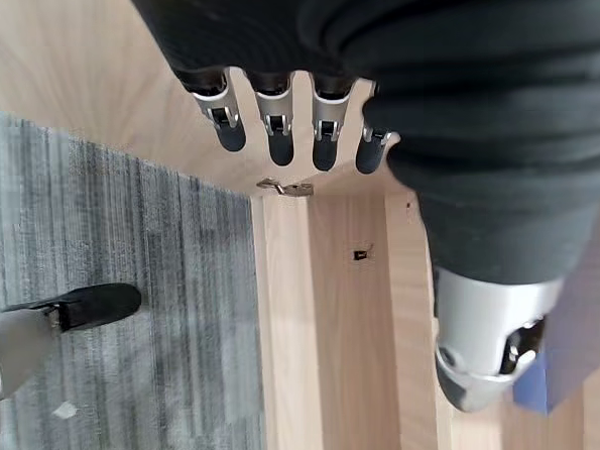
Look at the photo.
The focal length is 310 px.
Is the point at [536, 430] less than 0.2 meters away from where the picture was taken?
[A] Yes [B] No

B

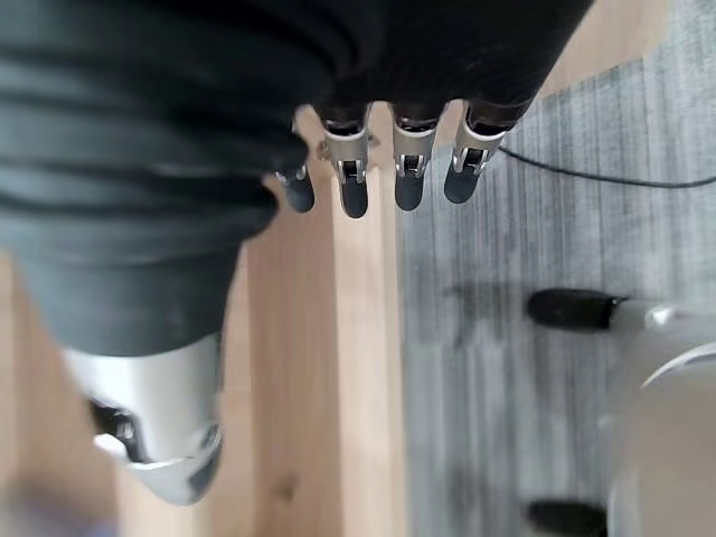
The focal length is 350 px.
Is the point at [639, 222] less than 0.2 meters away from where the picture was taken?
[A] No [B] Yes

A

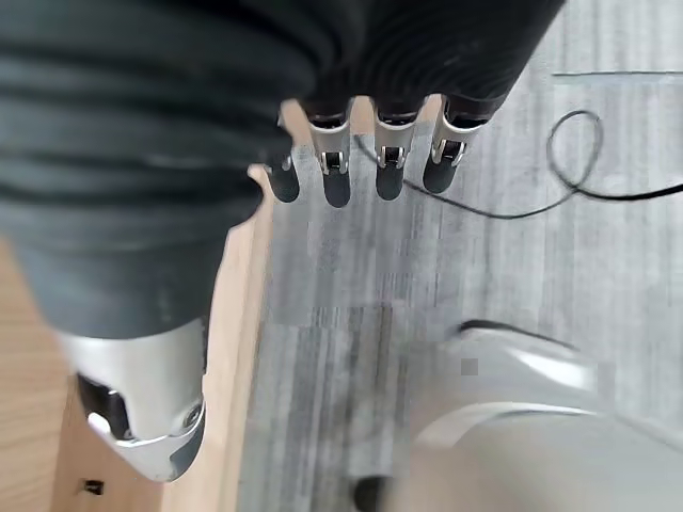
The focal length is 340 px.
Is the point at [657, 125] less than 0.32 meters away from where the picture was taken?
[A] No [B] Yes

A

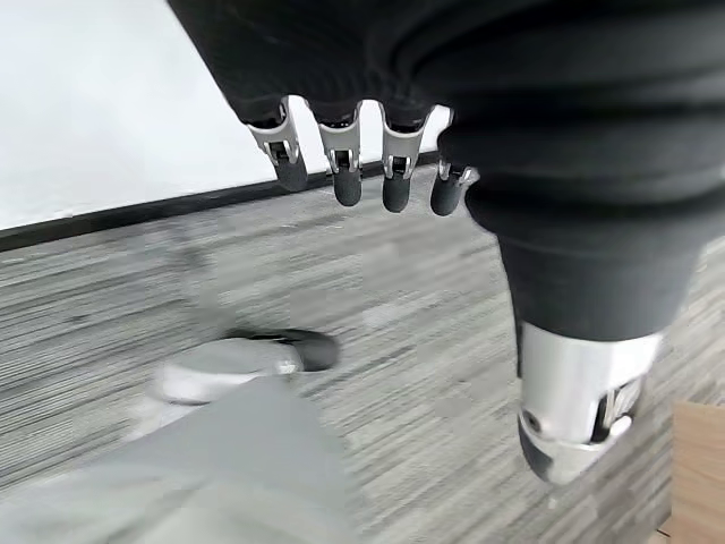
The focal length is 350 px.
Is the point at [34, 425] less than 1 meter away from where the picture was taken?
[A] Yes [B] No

A

